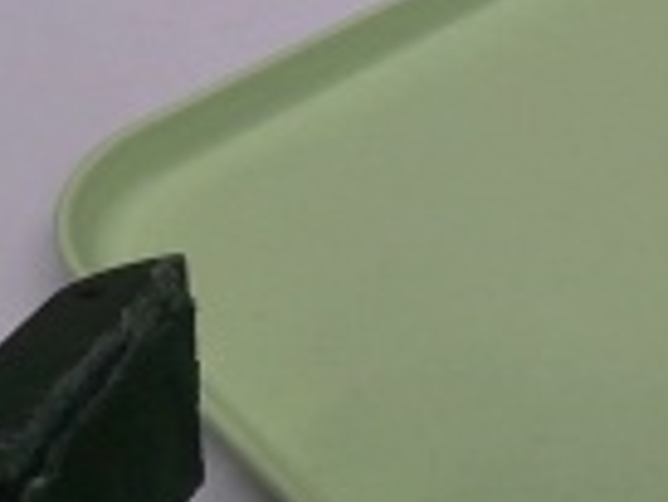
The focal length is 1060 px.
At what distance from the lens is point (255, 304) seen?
22.5 cm

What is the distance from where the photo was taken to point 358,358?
21.3 cm

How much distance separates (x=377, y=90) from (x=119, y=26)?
8.4 centimetres

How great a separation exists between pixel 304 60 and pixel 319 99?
10 mm

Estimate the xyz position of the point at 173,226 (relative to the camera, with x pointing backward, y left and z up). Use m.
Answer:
(-0.244, 0.035, 0.005)

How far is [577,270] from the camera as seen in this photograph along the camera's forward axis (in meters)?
0.22

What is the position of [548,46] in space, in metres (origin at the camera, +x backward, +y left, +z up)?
(-0.282, -0.059, 0.056)

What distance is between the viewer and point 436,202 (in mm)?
243

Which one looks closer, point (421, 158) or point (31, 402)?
point (31, 402)

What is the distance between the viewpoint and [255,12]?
312 millimetres

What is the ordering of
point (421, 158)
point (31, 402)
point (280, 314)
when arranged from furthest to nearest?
point (421, 158)
point (280, 314)
point (31, 402)

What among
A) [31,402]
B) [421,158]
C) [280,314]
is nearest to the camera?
[31,402]

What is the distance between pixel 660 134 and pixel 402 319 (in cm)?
8.6

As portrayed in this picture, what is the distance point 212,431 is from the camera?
0.20m

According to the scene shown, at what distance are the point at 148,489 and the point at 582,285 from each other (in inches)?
5.88

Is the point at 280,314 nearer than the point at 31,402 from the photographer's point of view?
No

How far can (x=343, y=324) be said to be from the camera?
21.9cm

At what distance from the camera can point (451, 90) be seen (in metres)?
0.27

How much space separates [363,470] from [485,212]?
7.2 cm

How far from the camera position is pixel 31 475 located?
0.07 meters

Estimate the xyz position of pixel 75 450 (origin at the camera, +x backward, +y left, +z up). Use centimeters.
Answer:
(-7.4, 1.7, -1.3)

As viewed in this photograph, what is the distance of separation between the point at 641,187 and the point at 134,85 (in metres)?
0.14
